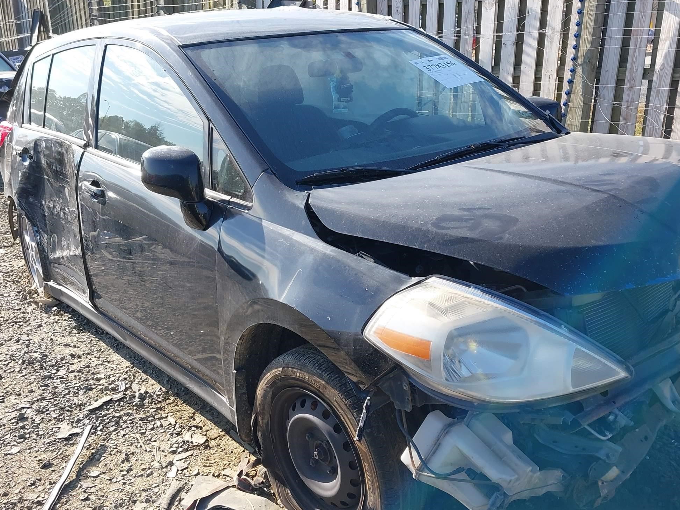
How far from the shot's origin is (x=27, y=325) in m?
4.56

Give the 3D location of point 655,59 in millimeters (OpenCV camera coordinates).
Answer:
(2814, -1749, 5687)

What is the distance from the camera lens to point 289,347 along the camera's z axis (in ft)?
8.15

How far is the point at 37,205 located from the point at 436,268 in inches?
118

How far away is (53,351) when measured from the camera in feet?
13.7

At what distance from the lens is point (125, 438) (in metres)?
3.23

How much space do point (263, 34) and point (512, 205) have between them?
161 cm

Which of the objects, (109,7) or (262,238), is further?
(109,7)

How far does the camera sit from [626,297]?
2.16 meters

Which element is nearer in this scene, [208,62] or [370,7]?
[208,62]

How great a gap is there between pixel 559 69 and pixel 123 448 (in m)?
5.26

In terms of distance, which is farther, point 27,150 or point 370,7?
point 370,7

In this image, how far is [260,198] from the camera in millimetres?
2380

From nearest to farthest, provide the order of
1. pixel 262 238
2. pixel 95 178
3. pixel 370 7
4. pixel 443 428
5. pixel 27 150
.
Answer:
pixel 443 428 < pixel 262 238 < pixel 95 178 < pixel 27 150 < pixel 370 7

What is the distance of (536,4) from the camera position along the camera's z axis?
20.5 feet

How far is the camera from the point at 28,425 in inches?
133

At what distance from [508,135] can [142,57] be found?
68.5 inches

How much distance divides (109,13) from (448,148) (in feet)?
44.9

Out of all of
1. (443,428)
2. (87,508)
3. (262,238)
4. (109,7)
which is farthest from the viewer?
(109,7)

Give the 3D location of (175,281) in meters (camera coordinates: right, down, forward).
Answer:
(-0.71, 0.11, 2.80)

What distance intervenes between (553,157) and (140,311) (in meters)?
2.03

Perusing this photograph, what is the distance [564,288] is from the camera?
1766 millimetres

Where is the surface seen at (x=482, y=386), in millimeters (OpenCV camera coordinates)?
(388, 357, 1733)
